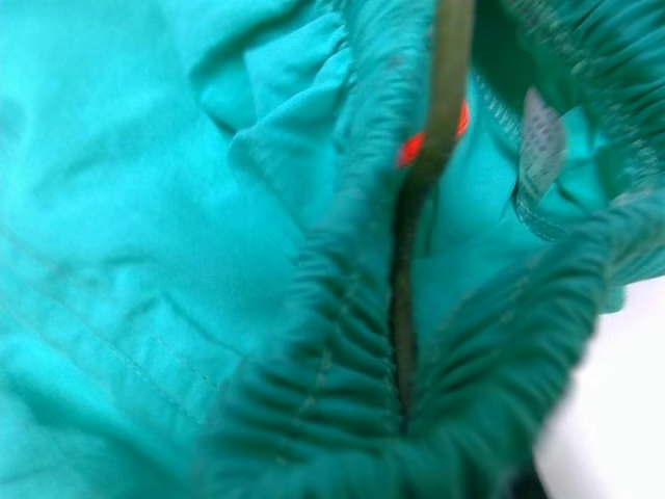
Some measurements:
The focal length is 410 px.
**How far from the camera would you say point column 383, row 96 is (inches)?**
Approx. 4 in.

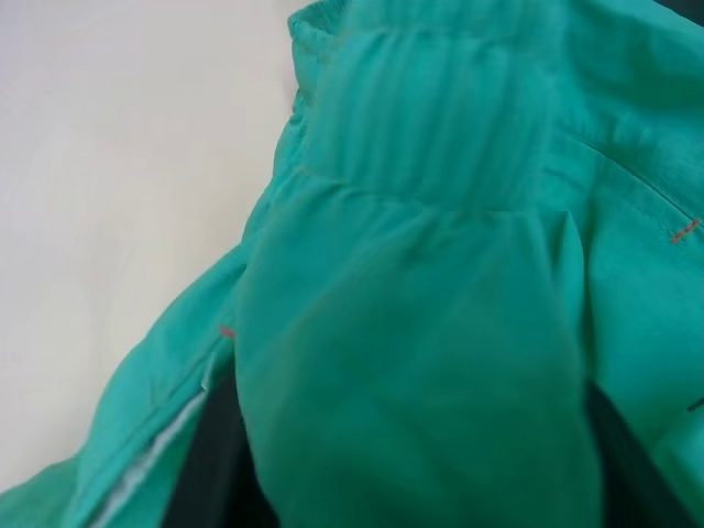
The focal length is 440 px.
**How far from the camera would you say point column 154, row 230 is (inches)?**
Approx. 8 in.

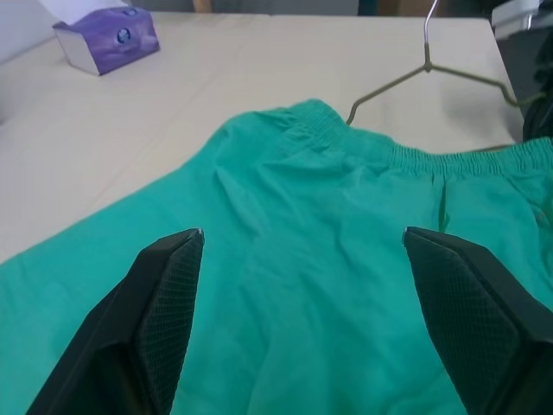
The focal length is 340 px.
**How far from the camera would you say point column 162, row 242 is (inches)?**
Approx. 3 in.

